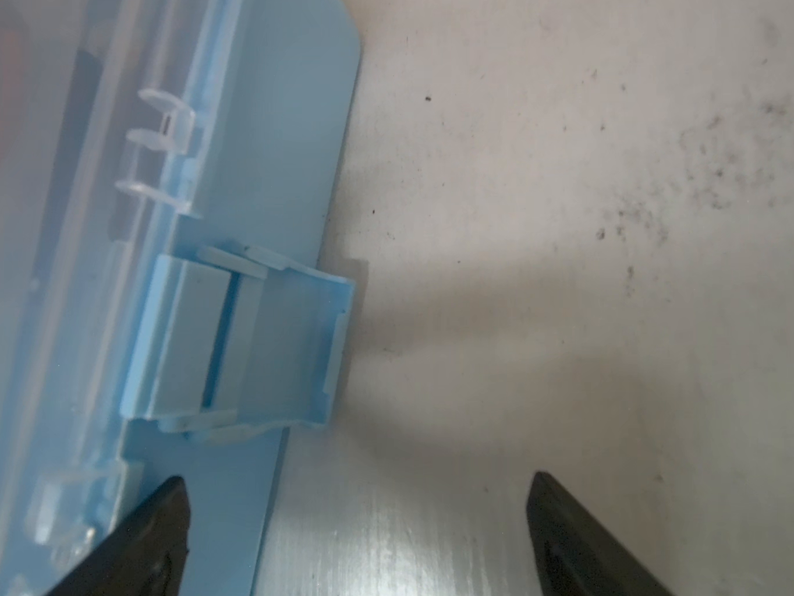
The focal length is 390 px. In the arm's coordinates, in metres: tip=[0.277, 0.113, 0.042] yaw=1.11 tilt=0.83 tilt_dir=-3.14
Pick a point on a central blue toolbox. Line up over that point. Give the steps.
Central blue toolbox: at (96, 256)
Where the gripper would land: (389, 477)
Gap right in the picture ≈ -0.033 m
Gap up in the picture ≈ 0.049 m
Picture right, in the arm's axes = (cos(yaw), sin(yaw)) = (cos(1.11), sin(1.11)) = (0.445, 0.896)
Picture up, in the arm's axes = (-sin(yaw), cos(yaw)) = (-0.896, 0.445)
Move = gap right × picture right + gap up × picture up = -0.033 × (0.445, 0.896) + 0.049 × (-0.896, 0.445) = (-0.059, -0.008) m
Target = tip + move = (0.277, 0.113) + (-0.059, -0.008) = (0.218, 0.105) m
Distance to move = √((-0.059)² + (-0.008)²) = 0.060 m
Lined up already (within 0.02 m)? 0.060 ≥ 0.02, so no
